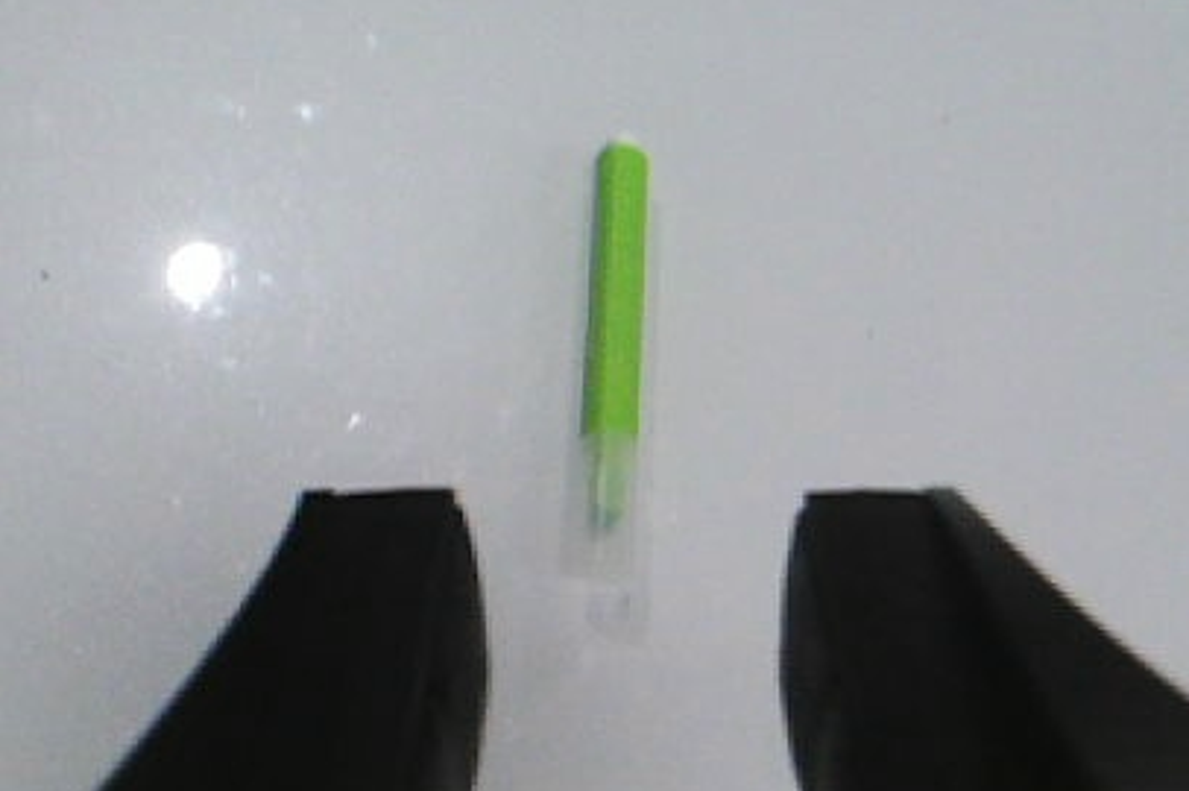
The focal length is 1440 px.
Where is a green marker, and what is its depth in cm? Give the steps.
Pixel: (616, 288)
Endpoints: (606, 535), (621, 142)
Span in pixels = √((621 − 606)² + (535 − 142)²) = 393 px
True span ≈ 11.3 cm
Distance from the camera = focal length × true span ÷ span in pixels = 1440 × 11.3 ÷ 393 = 41.4 cm
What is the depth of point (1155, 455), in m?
0.389
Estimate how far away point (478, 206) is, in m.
0.422
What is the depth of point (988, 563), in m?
0.100
